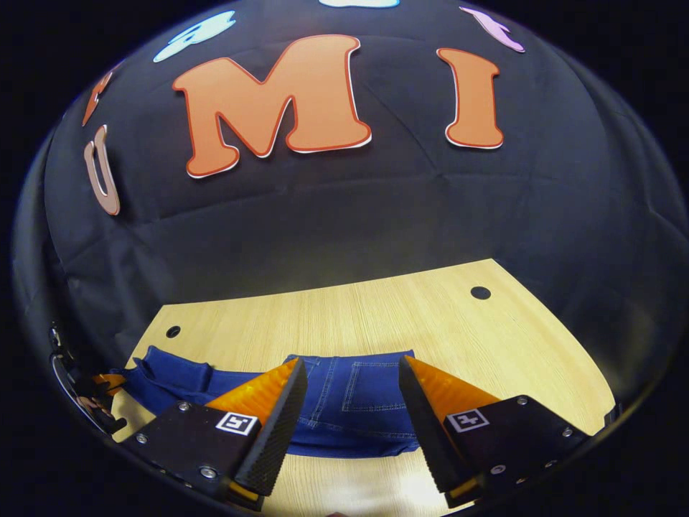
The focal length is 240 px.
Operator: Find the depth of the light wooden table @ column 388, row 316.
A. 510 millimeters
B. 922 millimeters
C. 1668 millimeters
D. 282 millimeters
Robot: A
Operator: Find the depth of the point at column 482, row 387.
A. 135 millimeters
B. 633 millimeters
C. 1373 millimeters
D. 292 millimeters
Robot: D
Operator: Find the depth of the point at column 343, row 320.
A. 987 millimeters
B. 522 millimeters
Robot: B
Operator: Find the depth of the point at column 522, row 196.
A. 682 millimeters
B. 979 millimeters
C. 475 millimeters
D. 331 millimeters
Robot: C
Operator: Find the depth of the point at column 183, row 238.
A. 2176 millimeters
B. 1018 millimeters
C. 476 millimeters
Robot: C
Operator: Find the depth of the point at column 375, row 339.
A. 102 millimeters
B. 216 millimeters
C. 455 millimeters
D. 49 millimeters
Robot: C
